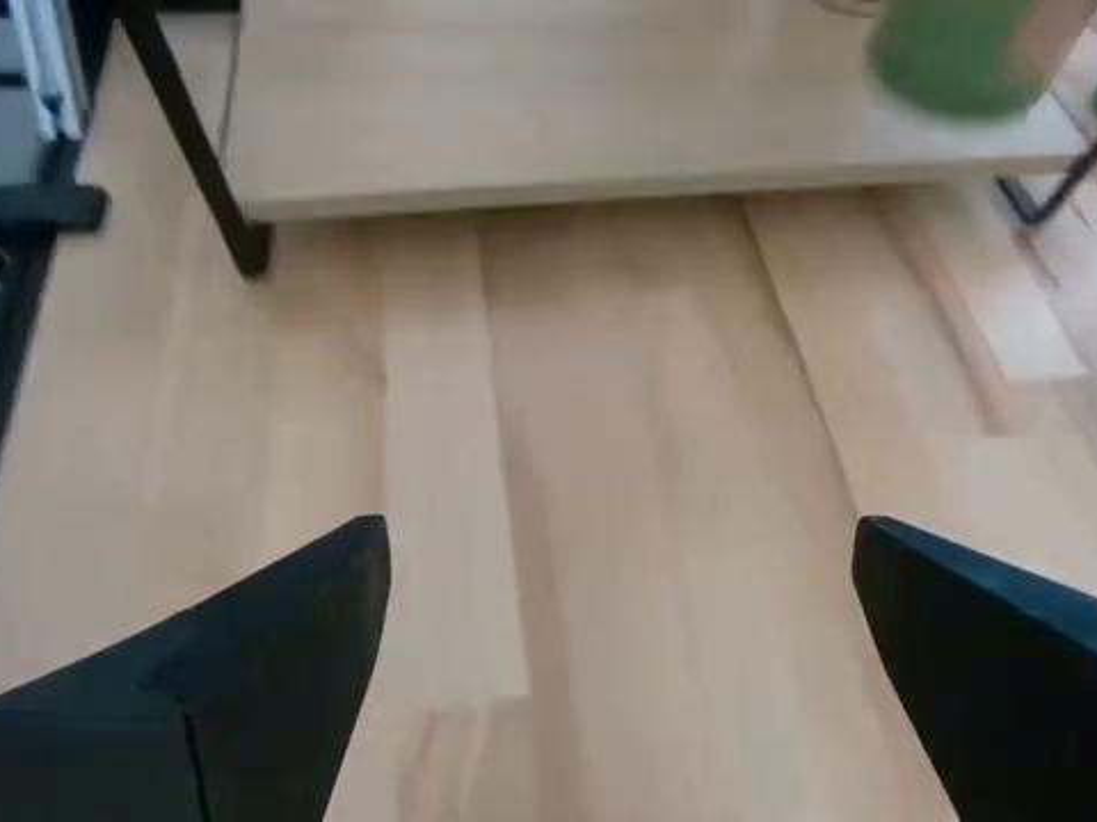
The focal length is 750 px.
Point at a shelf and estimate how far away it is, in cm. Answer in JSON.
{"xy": [615, 149], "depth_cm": 33.6}
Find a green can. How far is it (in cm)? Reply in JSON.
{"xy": [958, 51], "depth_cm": 31.5}
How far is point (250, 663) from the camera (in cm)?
6.7
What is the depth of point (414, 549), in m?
0.279
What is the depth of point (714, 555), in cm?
28.5
